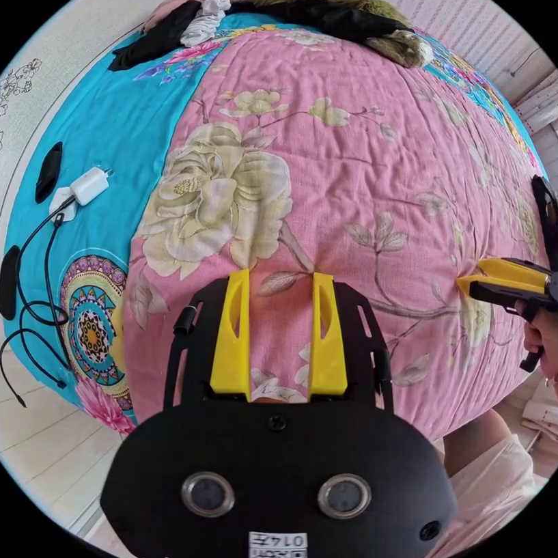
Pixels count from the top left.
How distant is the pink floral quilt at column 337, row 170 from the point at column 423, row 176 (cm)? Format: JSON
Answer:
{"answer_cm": 12.4}
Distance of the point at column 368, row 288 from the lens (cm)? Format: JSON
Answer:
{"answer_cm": 16.6}
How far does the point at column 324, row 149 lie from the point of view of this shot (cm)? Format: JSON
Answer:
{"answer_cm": 18.2}
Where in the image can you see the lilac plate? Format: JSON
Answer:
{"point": null}
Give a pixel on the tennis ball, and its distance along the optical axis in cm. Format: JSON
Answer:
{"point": null, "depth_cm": null}
